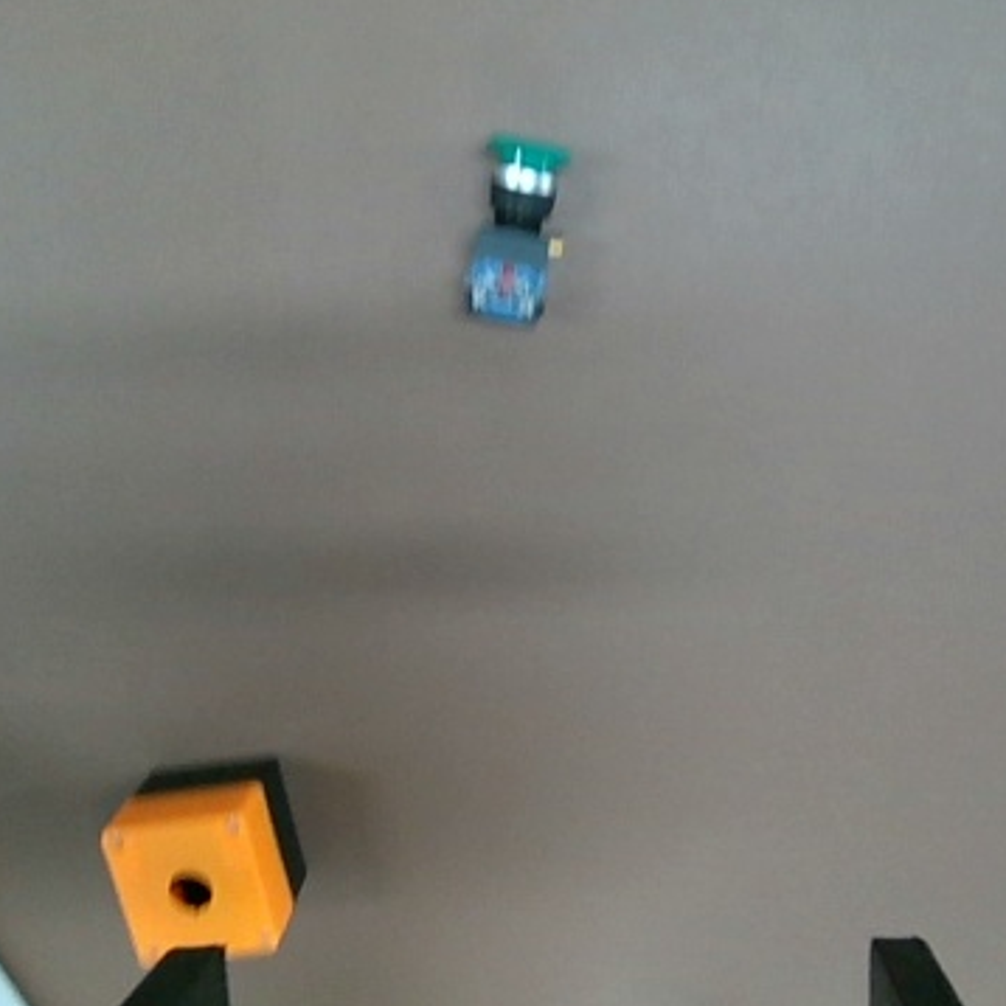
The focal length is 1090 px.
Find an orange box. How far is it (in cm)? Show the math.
Position in the image: (195, 852)
Edge pixels: (113, 879), (284, 864)
Apparent size = √((284 − 113)² + (879 − 864)²) = 172 px
Physical size ≈ 8.1 cm
Distance = focal length × physical size / apparent size = 1090 × 8.1 / 172 = 51.3 cm
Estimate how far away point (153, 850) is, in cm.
53.1
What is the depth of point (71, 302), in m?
0.51
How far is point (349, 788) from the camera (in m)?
0.59
